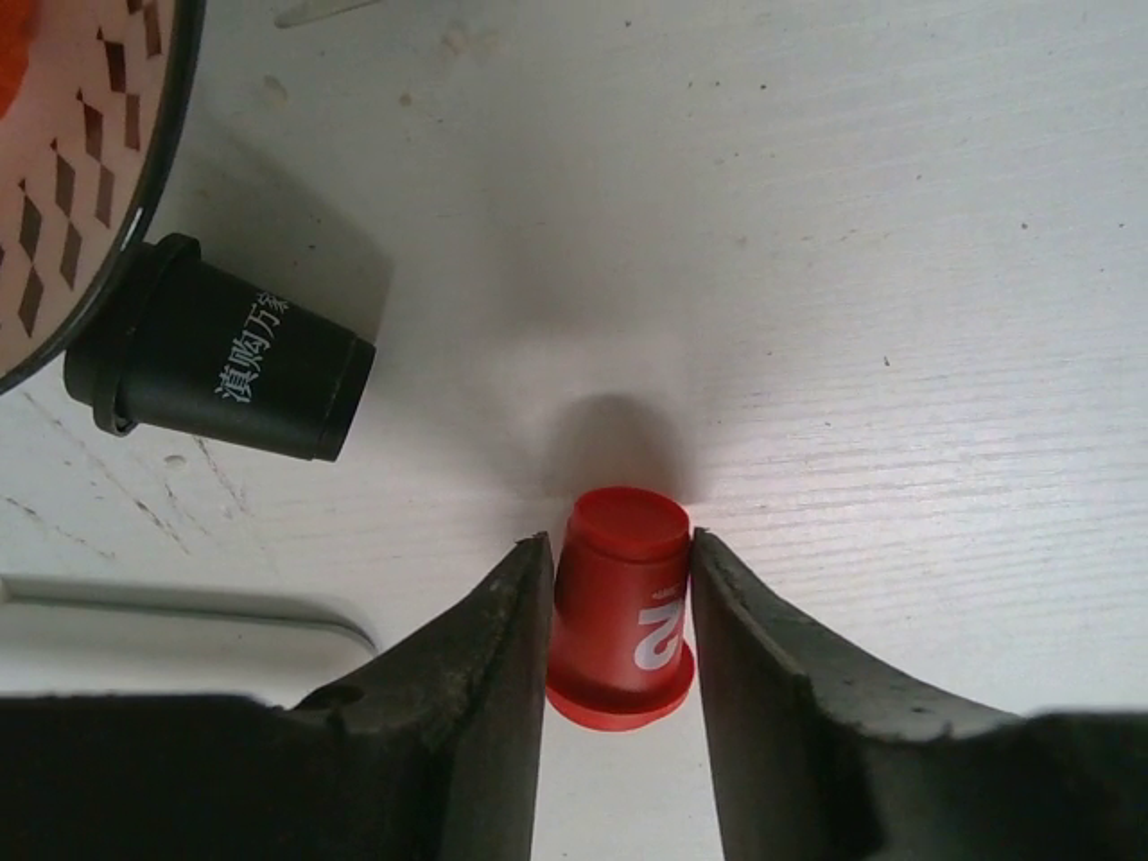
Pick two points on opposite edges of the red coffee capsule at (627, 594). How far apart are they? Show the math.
Physical size ~ 4.9 cm
Edge pixels: (615, 731), (637, 488)
Size in the image = sqrt((637 - 615)**2 + (731 - 488)**2) = 244 px
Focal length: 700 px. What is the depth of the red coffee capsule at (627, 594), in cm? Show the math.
Distance = focal length * physical size / size in the image = 700 * 4.9 / 244 = 14.1 cm
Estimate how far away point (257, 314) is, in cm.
11.5
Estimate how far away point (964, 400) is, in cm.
12.8
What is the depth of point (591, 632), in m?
0.138
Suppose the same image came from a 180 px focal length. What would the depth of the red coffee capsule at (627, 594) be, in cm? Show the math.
Distance = focal length * physical size / size in the image = 180 * 4.9 / 244 = 3.6 cm
